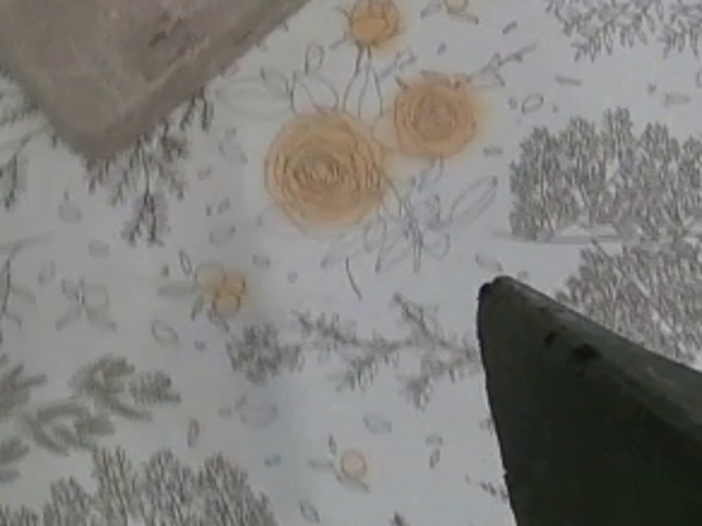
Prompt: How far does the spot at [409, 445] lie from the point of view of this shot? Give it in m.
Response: Depth: 0.298 metres.

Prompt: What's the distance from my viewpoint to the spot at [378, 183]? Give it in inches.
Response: Maybe 12.2 inches.

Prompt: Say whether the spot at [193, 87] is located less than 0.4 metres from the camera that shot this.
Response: yes

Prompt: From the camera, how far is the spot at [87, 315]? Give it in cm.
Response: Roughly 29.1 centimetres.

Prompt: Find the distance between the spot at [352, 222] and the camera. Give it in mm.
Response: Its depth is about 308 millimetres.

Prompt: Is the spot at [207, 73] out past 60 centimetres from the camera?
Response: no

